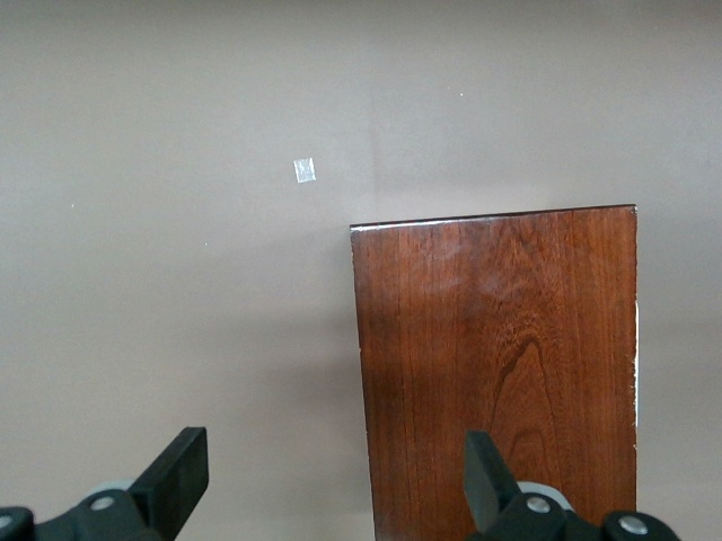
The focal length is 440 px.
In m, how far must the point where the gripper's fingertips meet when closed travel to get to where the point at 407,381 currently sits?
0.242

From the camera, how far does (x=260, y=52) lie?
0.559 meters

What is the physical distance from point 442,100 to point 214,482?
0.621 m

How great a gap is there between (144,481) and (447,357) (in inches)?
12.24

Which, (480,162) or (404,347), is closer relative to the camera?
(404,347)

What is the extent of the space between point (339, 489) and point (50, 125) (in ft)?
2.081

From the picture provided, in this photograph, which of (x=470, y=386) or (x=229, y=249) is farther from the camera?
(x=229, y=249)

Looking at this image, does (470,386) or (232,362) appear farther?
(232,362)

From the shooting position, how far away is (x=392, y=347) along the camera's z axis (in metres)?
0.394

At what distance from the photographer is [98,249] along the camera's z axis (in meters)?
0.586

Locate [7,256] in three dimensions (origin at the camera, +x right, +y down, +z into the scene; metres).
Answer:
(-0.482, -0.026, 0.585)

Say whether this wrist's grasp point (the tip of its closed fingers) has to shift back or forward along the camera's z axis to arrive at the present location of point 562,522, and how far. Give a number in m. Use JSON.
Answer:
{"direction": "back", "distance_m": 0.065}

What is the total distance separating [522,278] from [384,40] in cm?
37.0

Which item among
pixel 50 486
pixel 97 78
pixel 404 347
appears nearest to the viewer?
pixel 404 347

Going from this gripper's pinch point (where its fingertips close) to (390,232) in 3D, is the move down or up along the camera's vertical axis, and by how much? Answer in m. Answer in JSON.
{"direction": "up", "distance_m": 0.099}

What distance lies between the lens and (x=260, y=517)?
63.7 centimetres

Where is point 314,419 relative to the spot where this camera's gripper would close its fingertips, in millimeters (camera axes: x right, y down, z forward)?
(-61, 143, 456)

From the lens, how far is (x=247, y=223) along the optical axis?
1.922ft

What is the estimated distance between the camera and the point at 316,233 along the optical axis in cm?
58.9

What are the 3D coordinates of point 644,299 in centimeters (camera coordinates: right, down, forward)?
(39.4, 3.4, 61.0)

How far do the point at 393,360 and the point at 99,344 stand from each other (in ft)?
1.459

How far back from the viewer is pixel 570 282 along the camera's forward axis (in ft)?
1.280

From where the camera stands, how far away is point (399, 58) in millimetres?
563

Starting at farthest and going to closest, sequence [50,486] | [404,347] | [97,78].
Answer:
[50,486] > [97,78] > [404,347]

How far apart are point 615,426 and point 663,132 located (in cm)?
41.1

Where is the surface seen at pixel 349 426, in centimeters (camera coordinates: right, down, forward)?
(-2.2, 21.6, 62.3)

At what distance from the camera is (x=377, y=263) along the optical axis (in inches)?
15.13
